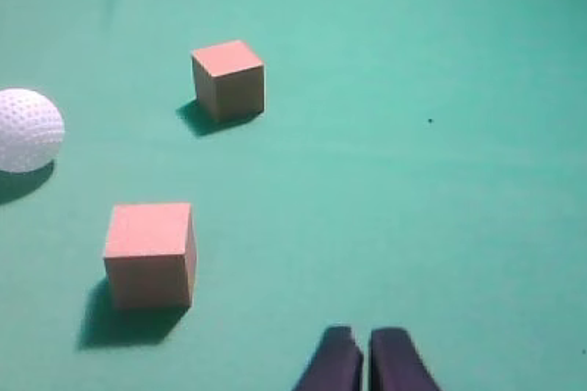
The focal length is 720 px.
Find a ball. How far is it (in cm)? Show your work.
Position in the image: (18, 130)
Endpoints: (19, 88), (19, 174)
Apparent size = 174 - 88 = 86 px
Actual size ~ 3.9 cm
Distance from the camera = focal length * actual size / apparent size = 720 * 3.9 / 86 = 32.7 cm
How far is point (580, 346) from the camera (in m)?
0.27
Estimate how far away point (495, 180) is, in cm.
34.6
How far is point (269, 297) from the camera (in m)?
0.28
